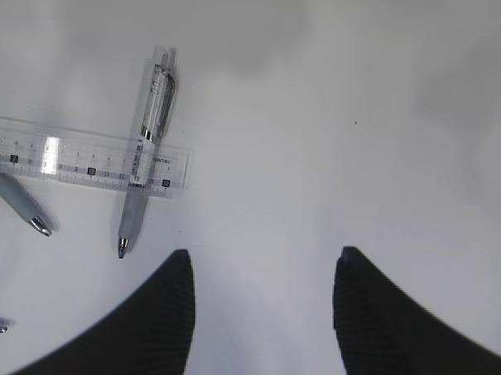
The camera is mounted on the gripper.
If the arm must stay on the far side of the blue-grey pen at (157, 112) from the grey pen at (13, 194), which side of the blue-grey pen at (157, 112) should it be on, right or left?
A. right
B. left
A
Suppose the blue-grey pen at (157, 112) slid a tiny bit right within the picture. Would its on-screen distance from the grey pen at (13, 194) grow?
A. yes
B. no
A
